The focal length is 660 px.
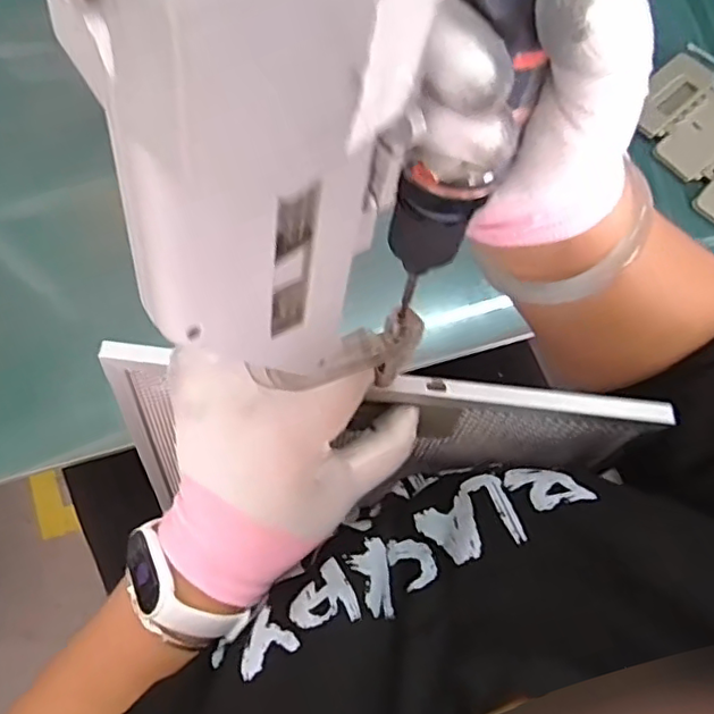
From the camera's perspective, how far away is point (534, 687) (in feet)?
0.845

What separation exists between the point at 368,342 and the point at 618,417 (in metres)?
0.135

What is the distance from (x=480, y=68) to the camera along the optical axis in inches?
6.53

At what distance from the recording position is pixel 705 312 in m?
0.357

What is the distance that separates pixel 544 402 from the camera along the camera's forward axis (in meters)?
0.332

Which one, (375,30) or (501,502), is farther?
(501,502)

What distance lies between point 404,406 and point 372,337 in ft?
0.200

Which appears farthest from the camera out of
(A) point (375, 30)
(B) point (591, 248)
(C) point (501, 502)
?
(C) point (501, 502)

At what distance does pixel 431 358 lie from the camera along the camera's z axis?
0.555 m

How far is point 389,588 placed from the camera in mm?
319

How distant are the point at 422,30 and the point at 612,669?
0.224 metres

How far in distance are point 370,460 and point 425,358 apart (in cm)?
24.1

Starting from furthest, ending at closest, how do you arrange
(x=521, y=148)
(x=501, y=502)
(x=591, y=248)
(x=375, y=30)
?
(x=501, y=502)
(x=591, y=248)
(x=521, y=148)
(x=375, y=30)

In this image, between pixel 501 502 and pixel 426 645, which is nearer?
pixel 426 645

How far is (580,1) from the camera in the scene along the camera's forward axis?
14.8 cm

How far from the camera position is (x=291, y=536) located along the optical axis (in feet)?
1.035

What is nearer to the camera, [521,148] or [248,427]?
[521,148]

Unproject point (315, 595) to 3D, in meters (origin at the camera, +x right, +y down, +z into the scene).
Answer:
(-0.021, 0.108, 0.304)

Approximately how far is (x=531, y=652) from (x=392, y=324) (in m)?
0.139

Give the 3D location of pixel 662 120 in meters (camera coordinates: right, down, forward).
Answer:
(0.258, -0.205, 0.594)

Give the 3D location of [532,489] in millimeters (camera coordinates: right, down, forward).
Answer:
(81, 63, 329)

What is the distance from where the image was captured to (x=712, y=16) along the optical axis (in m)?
0.723

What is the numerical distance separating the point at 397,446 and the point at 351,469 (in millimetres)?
26
